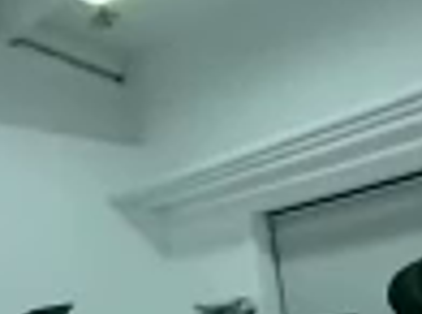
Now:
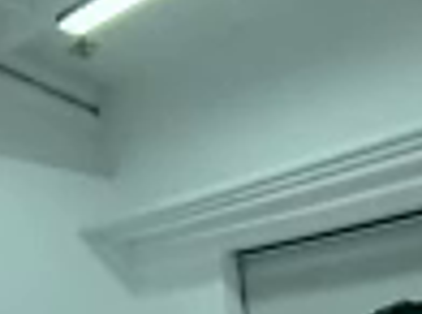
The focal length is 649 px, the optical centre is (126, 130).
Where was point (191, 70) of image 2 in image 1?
[214, 34]
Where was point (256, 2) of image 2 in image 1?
out of view
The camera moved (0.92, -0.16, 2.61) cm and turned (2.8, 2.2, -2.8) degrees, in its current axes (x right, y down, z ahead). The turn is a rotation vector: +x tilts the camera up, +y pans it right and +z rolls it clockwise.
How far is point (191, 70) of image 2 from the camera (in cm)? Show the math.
In image 1: (214, 34)
Lens distortion: small
Corrected for the turn = (214, 34) rotated by (-2.8, -2.2, 2.8) degrees = (192, 70)
Parallax in x = 192 - 191 = 1 px, too small to triangulate
Depth ≈ 437.6 cm
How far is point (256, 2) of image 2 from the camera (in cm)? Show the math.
In image 1: out of view, so can't triangulate
Depth ≈ 396.4 cm
